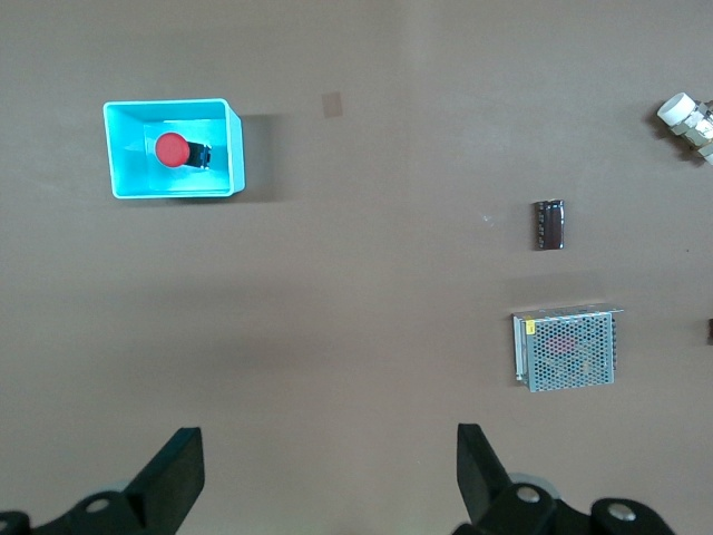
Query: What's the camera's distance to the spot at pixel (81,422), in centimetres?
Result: Roughly 63.0 centimetres.
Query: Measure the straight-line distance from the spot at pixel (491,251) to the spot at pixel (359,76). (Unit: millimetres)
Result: Roughly 282 millimetres.
